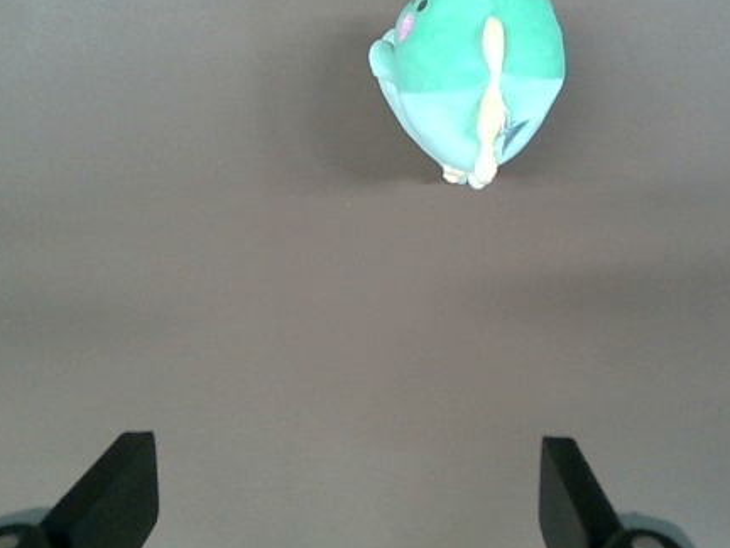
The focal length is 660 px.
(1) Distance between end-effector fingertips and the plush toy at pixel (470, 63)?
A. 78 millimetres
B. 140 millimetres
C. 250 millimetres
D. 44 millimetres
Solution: C
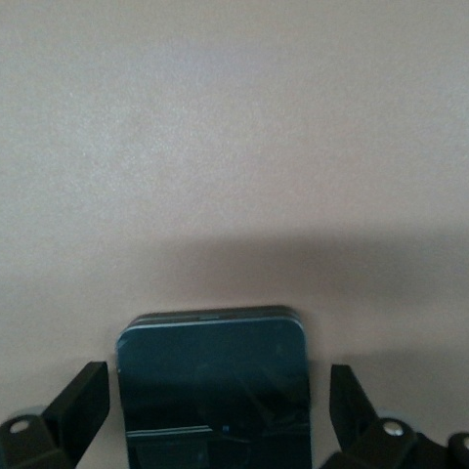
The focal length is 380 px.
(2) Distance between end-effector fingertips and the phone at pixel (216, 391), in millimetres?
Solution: 20 millimetres
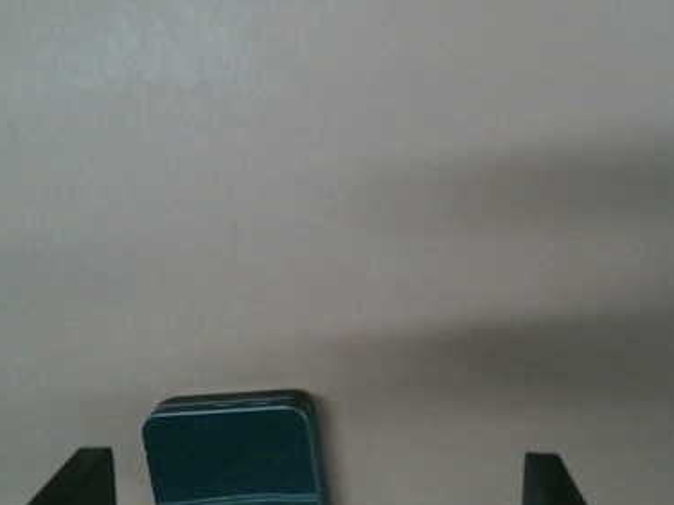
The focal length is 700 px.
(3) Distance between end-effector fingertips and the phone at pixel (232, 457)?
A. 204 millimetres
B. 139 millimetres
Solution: B
